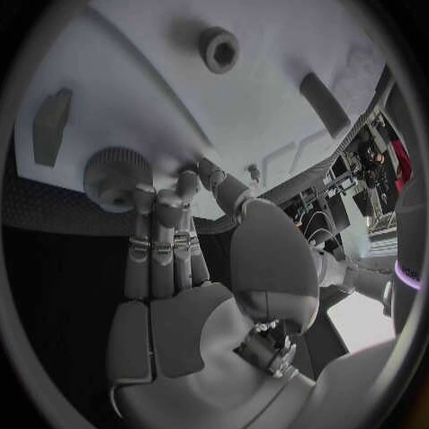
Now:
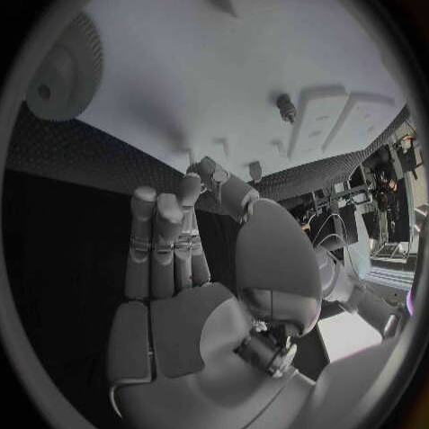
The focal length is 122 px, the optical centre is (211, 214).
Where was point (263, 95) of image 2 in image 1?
[240, 169]
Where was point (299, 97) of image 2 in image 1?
[263, 161]
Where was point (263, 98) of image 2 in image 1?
[240, 170]
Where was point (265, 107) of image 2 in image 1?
[242, 173]
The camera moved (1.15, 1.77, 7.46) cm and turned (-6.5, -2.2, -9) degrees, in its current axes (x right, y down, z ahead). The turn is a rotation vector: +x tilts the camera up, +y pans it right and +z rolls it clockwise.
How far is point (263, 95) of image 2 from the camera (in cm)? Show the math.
In image 1: (240, 169)
Lens distortion: too large to triangulate
Depth: about 7.5 cm
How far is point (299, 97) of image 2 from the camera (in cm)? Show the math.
In image 1: (263, 161)
Lens distortion: too large to triangulate
Depth: about 7.1 cm
